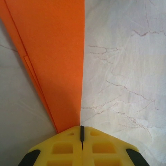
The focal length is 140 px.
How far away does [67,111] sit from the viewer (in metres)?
0.081

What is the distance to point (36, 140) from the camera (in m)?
0.075

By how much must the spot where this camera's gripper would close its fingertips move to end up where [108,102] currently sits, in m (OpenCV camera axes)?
(0.021, -0.020, 0.020)

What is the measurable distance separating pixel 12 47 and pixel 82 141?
0.185 ft

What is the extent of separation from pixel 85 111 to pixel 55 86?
34 millimetres

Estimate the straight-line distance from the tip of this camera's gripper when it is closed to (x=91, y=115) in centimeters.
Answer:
1.5

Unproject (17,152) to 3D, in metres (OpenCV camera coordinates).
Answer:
(-0.034, 0.036, 0.069)

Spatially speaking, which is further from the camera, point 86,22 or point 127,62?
point 127,62

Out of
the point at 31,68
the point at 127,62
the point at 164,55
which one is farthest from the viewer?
the point at 164,55

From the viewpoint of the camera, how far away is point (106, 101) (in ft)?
0.362

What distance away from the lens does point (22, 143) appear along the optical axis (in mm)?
70

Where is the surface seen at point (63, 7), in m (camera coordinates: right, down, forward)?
(-0.010, -0.037, 0.066)

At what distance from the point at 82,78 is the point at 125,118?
0.258 feet

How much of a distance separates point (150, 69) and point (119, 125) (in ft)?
0.248

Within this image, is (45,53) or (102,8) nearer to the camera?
(45,53)

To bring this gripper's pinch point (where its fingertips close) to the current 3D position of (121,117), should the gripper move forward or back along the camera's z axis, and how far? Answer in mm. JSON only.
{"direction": "forward", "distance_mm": 38}

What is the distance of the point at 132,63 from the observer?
0.416 feet

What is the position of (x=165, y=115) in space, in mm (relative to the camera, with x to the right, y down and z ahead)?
(131, 52, 216)

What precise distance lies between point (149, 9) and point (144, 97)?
0.091 meters

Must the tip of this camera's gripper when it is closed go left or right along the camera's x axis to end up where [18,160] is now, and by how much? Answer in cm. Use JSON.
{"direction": "left", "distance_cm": 3.3}

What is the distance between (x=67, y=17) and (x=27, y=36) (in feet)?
0.076

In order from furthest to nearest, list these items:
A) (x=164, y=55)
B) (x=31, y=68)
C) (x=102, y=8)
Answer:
1. (x=164, y=55)
2. (x=102, y=8)
3. (x=31, y=68)

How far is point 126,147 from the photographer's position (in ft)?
0.208

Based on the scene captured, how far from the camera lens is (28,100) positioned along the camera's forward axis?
0.225 feet

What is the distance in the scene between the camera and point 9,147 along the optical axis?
2.59 inches

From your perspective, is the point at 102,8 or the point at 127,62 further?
the point at 127,62

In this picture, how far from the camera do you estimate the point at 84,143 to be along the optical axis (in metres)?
0.068
